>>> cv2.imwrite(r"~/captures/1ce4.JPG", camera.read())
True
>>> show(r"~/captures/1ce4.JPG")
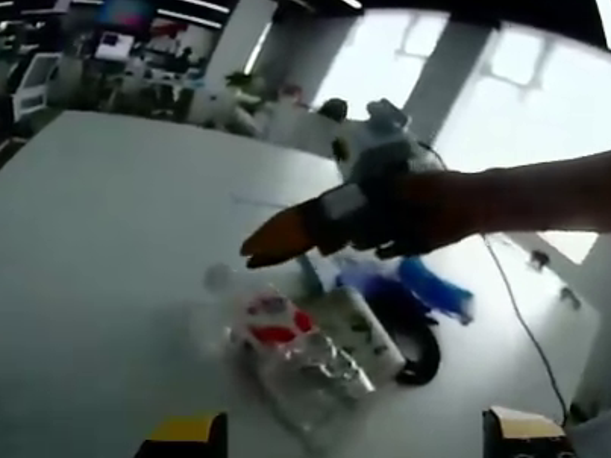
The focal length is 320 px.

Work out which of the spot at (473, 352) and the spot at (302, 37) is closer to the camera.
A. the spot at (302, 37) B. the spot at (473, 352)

B

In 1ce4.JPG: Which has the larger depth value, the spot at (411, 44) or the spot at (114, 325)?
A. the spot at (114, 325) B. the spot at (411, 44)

B

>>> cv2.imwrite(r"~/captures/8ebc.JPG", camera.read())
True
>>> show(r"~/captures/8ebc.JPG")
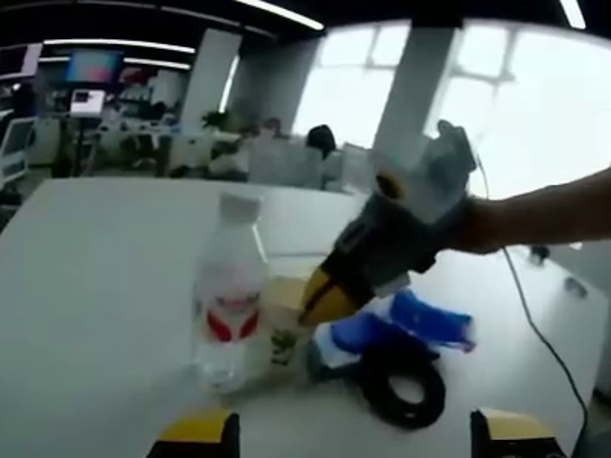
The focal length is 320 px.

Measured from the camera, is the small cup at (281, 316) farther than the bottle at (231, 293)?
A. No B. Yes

B

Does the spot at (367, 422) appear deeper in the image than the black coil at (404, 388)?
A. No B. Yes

A

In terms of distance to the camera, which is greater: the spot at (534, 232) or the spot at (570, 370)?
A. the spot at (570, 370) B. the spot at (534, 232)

A

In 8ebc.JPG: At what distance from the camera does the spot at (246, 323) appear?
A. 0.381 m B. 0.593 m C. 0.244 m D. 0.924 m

C

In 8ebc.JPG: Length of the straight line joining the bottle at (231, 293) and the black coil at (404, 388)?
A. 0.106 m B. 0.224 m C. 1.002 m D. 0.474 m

B

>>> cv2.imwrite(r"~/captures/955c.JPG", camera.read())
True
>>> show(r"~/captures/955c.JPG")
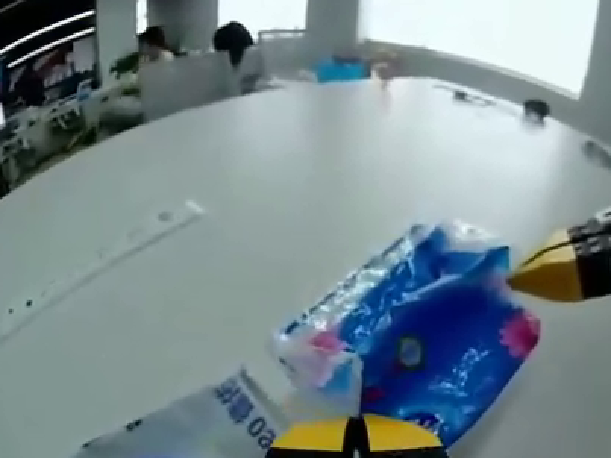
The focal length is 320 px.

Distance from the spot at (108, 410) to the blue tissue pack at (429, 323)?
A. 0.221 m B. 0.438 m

A

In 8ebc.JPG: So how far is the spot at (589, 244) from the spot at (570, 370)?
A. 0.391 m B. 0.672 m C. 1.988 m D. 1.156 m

C

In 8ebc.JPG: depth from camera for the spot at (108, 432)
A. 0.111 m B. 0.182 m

B

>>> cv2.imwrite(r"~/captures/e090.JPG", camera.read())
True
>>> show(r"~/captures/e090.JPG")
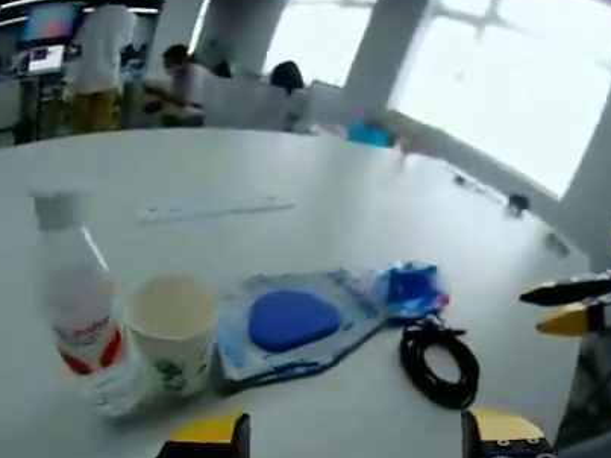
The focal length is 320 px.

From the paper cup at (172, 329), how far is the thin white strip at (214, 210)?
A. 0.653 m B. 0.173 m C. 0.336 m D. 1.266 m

C

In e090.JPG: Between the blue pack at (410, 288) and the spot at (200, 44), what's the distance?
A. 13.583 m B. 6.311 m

B

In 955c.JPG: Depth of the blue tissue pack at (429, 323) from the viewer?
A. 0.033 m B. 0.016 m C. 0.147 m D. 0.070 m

C

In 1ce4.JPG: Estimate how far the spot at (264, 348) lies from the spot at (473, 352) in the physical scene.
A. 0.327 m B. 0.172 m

A

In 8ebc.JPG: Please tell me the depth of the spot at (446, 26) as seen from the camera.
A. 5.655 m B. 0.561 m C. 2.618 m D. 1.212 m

C

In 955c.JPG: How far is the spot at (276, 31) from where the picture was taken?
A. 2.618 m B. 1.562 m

B

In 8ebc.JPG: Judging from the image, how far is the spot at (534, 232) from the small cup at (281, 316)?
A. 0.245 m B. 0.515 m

A

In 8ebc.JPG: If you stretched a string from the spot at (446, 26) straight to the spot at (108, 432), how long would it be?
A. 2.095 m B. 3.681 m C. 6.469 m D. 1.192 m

B

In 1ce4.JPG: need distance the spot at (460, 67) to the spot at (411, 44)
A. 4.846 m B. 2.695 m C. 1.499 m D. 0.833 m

D

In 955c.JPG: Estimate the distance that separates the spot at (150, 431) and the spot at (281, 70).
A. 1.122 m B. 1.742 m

B

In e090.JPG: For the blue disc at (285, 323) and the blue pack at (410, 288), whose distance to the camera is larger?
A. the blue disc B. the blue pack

B

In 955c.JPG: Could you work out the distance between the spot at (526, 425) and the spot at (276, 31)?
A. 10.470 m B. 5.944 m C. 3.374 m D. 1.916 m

D

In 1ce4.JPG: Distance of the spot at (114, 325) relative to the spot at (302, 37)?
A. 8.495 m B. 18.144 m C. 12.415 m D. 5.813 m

D

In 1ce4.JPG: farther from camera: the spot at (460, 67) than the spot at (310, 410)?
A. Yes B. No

A

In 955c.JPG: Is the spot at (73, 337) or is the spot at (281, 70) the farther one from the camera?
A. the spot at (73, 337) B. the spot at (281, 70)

B

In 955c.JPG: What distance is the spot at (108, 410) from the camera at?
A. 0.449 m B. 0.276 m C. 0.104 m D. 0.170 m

D

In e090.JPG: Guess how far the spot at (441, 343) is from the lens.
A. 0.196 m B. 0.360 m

B

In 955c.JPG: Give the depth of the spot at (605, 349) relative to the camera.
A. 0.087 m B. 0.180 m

B

